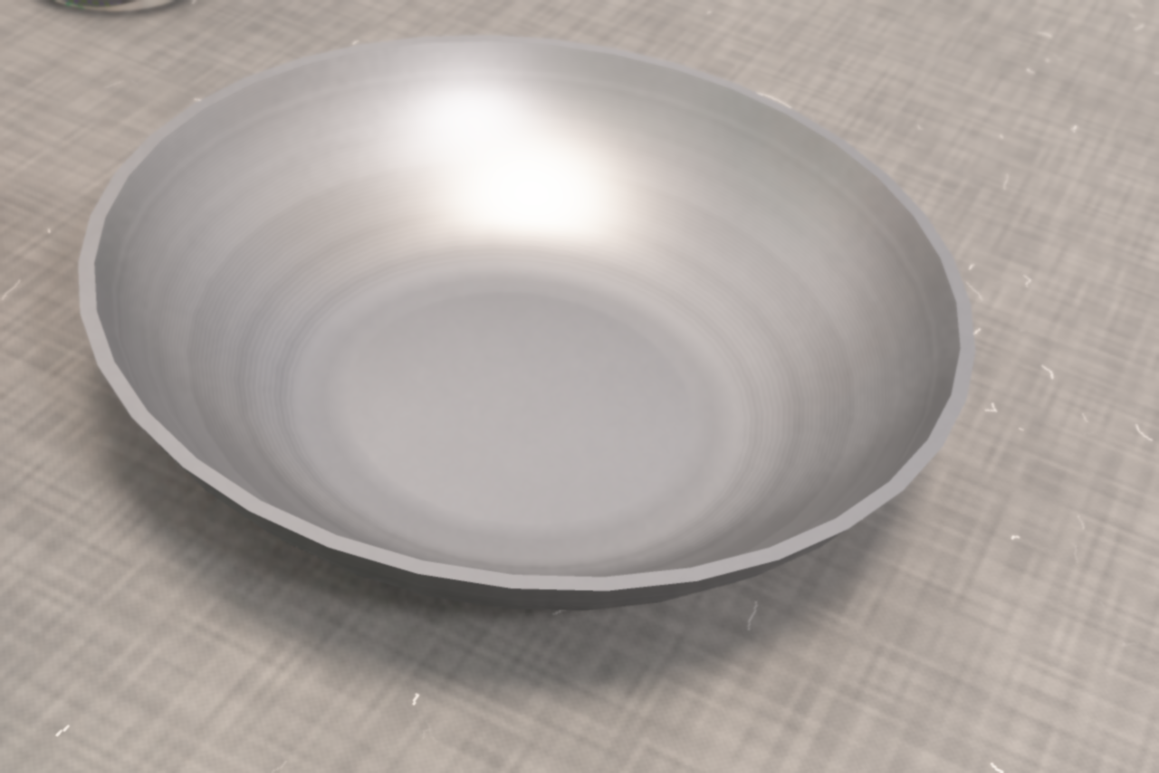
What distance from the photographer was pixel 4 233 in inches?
15.85

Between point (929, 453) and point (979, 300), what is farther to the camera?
point (979, 300)

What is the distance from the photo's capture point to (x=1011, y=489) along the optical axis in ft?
1.22

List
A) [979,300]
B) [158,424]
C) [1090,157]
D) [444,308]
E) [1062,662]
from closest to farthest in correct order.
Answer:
1. [158,424]
2. [1062,662]
3. [444,308]
4. [979,300]
5. [1090,157]

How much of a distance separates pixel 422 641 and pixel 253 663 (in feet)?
0.10

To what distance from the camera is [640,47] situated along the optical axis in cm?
49.9

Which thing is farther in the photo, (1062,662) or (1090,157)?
(1090,157)

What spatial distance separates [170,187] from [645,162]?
0.372 feet

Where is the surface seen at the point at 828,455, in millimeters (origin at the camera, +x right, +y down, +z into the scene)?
(51, 14, 350)

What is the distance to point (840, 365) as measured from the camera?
14.59 inches

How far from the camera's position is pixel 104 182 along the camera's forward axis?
1.385ft

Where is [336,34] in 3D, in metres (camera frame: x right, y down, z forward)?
(-0.069, -0.099, 0.487)

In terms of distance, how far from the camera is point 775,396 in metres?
0.38

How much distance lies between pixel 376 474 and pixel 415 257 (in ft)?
0.23

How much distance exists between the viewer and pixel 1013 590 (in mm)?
350

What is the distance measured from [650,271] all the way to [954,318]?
0.273 feet

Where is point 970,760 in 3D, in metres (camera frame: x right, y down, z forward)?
(0.072, 0.069, 0.316)

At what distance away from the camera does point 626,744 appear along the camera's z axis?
310 millimetres

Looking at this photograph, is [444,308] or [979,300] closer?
[444,308]

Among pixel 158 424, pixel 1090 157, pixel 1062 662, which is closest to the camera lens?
pixel 158 424

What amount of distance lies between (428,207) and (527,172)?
0.03 m

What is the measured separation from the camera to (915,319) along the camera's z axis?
1.186ft

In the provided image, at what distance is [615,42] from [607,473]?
0.18 m
